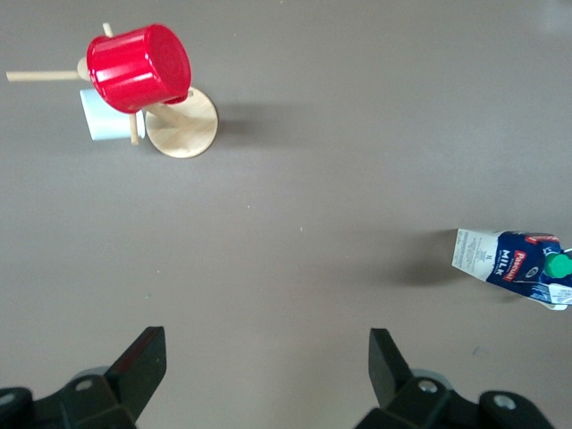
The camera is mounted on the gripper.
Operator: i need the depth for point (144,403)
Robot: 12.8 cm
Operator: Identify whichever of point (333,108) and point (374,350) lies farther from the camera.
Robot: point (333,108)
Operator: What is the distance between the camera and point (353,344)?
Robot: 65.0 cm
